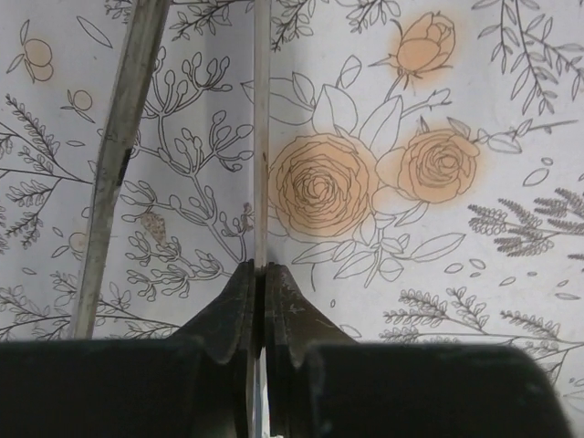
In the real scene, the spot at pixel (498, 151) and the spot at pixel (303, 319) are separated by 9 centimetres, point to point.
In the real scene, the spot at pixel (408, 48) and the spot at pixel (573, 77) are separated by 5 centimetres, point to point.
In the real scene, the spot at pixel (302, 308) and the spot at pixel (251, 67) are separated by 8 centimetres, point to point.
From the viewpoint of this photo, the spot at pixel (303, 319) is 9 centimetres away.
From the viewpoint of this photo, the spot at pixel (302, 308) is 9 centimetres away.
